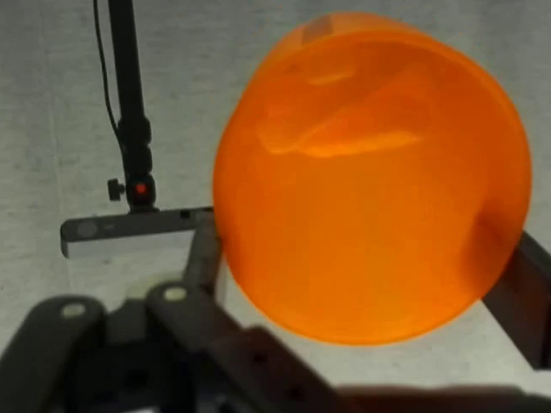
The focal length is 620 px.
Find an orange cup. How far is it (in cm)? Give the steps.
Location: (372, 234)
Endpoints: (295, 333), (444, 44)
Size in the image = √((444 - 295)² + (333 - 44)²) = 325 px
Real size ≈ 8.3 cm
Depth = focal length · real size / size in the image = 620 · 8.3 / 325 = 15.8 cm
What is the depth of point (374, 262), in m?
0.17
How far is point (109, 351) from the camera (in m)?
0.11
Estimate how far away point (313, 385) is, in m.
0.09
